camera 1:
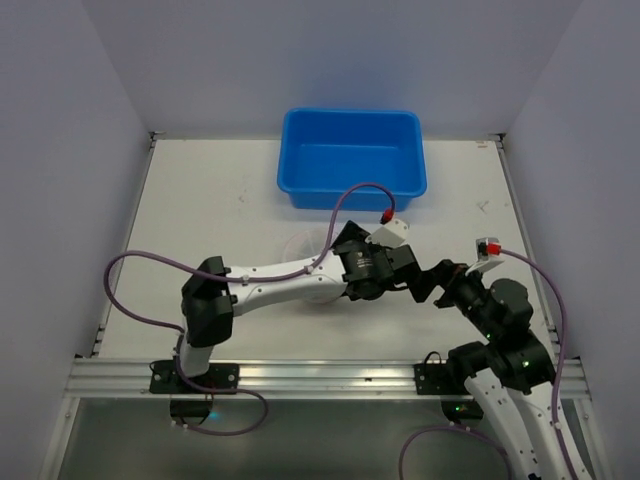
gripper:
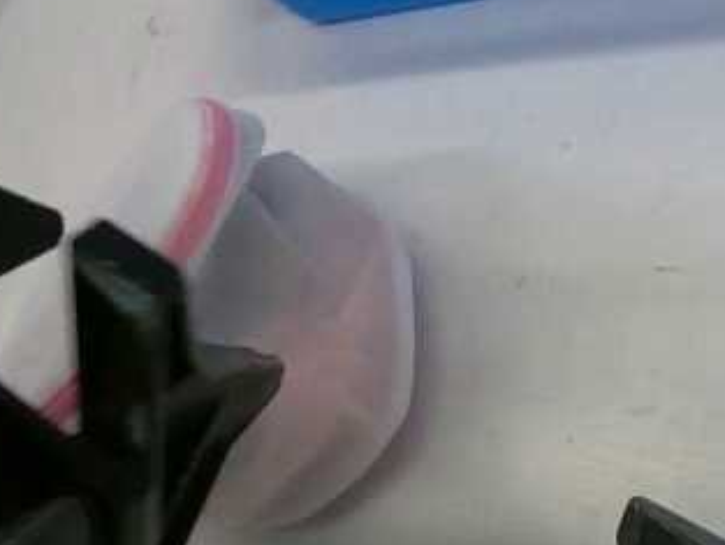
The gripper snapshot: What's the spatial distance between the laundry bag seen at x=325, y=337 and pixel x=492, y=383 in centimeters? About 7.9cm.
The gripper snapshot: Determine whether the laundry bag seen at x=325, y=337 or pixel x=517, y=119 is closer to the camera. The laundry bag seen at x=325, y=337.
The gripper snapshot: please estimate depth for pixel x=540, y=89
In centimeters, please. About 43.2cm.
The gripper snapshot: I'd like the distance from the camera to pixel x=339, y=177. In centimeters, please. About 48.4cm.
